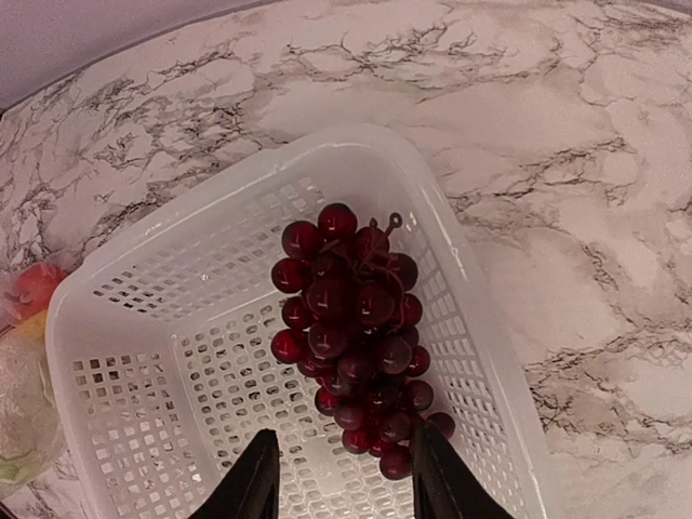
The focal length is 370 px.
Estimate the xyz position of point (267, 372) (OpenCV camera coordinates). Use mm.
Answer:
(-51, 85, 263)

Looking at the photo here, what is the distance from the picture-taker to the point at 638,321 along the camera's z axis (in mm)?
204

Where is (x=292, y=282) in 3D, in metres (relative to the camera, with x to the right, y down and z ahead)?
(-0.024, 0.014, 0.203)

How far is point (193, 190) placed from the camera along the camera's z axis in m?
0.181

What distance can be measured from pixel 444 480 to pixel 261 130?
0.974 feet

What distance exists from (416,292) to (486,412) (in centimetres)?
7.6

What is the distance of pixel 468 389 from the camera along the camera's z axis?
0.566 ft

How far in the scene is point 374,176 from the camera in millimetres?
170

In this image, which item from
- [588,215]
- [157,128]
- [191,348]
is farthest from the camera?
[157,128]

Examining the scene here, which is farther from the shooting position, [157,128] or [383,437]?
[157,128]

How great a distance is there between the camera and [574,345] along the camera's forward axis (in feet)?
0.704

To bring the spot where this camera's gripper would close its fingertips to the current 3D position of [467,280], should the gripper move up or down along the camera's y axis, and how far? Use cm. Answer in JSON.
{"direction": "up", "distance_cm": 4.2}

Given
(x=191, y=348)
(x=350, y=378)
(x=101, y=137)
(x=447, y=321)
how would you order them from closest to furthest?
(x=447, y=321)
(x=350, y=378)
(x=191, y=348)
(x=101, y=137)

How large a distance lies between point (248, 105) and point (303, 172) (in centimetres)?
17.9

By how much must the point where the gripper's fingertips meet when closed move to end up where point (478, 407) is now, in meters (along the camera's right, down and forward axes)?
(0.068, 0.022, 0.070)

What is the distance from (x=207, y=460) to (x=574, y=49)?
47.0 centimetres

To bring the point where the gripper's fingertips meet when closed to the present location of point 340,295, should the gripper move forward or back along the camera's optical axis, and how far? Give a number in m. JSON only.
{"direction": "forward", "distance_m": 0.080}

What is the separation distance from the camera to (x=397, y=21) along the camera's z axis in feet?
0.950

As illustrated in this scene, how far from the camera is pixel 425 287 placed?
18.7 cm

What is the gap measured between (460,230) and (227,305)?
0.625 ft

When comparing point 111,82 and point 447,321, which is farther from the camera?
point 111,82

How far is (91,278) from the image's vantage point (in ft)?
0.646

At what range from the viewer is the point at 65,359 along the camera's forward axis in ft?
0.656

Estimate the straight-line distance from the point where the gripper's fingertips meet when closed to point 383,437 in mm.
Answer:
119

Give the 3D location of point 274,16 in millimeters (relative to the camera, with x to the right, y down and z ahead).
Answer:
(-65, -247, 327)

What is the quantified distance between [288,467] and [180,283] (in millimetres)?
156

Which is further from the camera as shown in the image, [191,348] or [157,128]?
[157,128]
